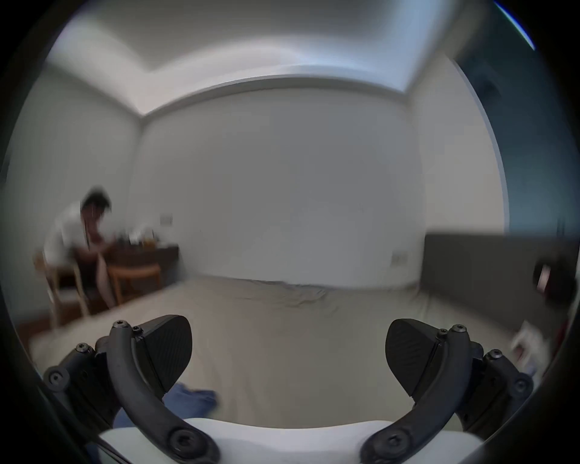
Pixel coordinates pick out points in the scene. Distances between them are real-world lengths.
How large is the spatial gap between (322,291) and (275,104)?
170.0cm

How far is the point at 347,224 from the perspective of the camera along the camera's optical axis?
1.31m

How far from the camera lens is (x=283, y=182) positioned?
1.33m

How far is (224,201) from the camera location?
137.0 centimetres

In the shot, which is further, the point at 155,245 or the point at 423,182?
the point at 423,182

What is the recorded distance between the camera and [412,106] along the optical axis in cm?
118.9

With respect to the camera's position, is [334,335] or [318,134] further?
[318,134]

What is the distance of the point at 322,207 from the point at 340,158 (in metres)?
0.45

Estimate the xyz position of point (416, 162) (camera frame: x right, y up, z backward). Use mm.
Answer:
(1179, 654, -1243)

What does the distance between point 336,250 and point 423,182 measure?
3.495ft

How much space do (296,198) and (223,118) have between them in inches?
43.72

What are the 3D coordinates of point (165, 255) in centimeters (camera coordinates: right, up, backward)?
(-105.4, -19.2, -121.0)

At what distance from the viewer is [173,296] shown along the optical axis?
77.2cm

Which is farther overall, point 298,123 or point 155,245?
point 298,123

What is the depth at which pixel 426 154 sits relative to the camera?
1.23 meters

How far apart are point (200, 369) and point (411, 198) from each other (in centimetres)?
176.3

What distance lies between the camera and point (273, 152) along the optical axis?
4.378ft

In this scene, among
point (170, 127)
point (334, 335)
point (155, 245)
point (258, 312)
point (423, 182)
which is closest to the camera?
point (334, 335)

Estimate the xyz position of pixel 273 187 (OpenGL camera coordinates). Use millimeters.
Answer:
(-131, 362, -1339)

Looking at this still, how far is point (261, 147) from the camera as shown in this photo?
134.0cm

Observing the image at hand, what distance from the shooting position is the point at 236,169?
135.8cm

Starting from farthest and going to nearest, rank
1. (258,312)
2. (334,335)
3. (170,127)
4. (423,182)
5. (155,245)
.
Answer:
(170,127), (423,182), (155,245), (258,312), (334,335)

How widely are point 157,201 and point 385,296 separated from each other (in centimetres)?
231.3
